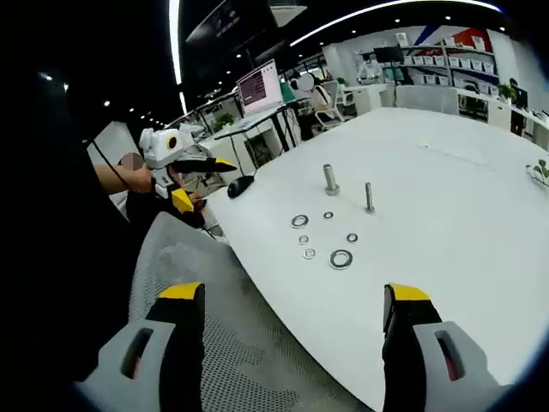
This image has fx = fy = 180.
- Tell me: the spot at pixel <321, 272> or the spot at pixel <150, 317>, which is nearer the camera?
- The spot at pixel <150, 317>.
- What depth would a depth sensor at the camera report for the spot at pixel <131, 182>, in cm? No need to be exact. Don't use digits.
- Twenty-eight centimetres.
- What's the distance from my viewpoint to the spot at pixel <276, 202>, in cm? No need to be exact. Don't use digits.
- Forty-four centimetres.
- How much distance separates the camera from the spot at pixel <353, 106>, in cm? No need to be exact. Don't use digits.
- Two hundred eighty-eight centimetres.
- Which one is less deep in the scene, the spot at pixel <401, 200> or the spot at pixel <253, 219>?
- The spot at pixel <401, 200>.
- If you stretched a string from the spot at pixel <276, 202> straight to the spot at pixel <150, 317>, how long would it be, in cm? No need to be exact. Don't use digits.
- Thirty-eight centimetres.
